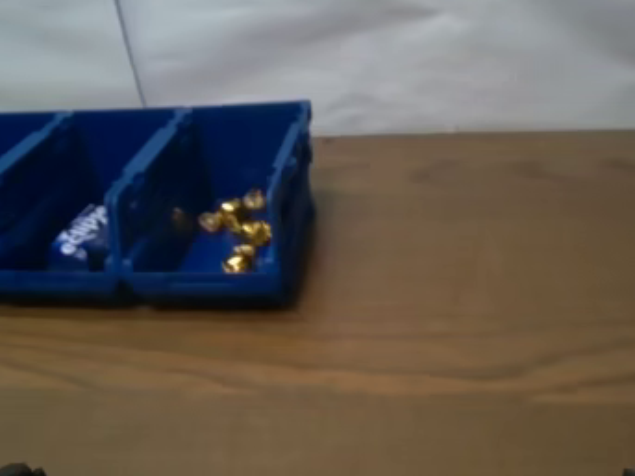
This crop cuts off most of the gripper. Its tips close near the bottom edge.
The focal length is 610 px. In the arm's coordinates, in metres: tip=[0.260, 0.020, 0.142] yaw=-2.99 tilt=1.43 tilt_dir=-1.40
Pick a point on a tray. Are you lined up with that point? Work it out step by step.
Tray: at (234, 128)
Spot straight below the gripper: below the image
Gap right in the image ~ -0.097 m
Gap up in the image ~ 0.379 m
Image right, in the arm's axes = (cos(yaw), sin(yaw)) = (cos(-2.99), sin(-2.99)) = (-0.989, -0.151)
Image up, in the arm's axes = (-sin(yaw), cos(yaw)) = (0.151, -0.989)
Move = gap right * image right + gap up * image up = -0.097 * (-0.989, -0.151) + 0.379 * (0.151, -0.989) = (0.153, -0.360) m
Target = tip + move = (0.260, 0.020) + (0.153, -0.360) = (0.413, -0.340) m
Distance to move = sqrt(0.153**2 + (-0.360)**2) = 0.391 m
Lined up (within 0.02 m)? 0.391 >= 0.02, so no
